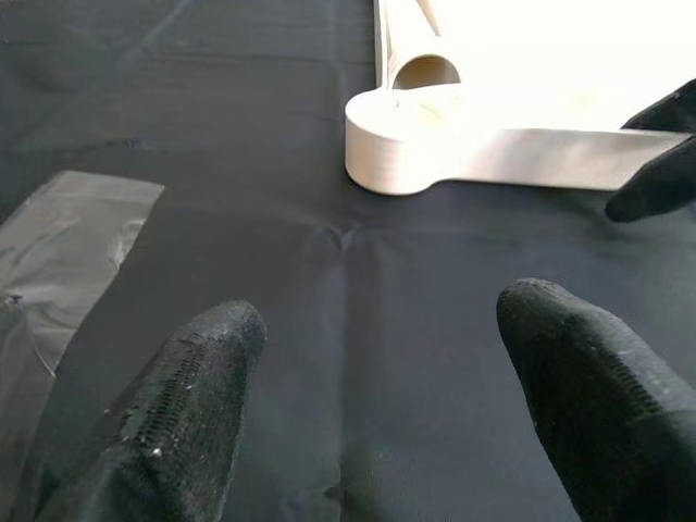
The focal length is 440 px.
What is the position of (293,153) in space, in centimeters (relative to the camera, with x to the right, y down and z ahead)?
(-3.7, -6.7, 27.4)

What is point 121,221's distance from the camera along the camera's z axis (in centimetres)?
22.7

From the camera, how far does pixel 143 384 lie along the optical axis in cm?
6.7

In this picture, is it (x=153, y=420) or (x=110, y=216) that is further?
(x=110, y=216)

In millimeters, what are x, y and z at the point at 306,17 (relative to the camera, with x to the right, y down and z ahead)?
(-49, -258, 466)

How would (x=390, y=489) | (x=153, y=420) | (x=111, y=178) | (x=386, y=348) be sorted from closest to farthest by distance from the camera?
(x=153, y=420) < (x=390, y=489) < (x=386, y=348) < (x=111, y=178)

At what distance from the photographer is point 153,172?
25.6 centimetres

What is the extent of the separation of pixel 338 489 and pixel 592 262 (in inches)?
6.56

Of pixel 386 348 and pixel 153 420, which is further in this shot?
pixel 386 348

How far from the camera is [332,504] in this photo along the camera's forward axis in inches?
5.56

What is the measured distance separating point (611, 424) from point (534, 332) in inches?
0.93

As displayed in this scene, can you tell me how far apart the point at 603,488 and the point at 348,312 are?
0.448 feet

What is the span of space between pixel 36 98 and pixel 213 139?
0.466ft

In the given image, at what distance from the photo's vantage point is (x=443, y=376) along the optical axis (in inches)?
6.91

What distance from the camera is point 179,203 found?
240mm

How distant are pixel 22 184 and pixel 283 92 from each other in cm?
18.0

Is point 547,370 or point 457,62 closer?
point 547,370

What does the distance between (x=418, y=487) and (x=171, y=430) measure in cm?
10.9

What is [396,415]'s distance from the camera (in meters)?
0.164

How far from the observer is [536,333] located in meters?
0.085

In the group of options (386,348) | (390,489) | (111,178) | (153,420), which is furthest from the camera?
(111,178)

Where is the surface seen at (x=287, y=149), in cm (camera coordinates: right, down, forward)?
(-4.0, -7.0, 27.7)

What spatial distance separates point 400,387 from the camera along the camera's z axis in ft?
0.565
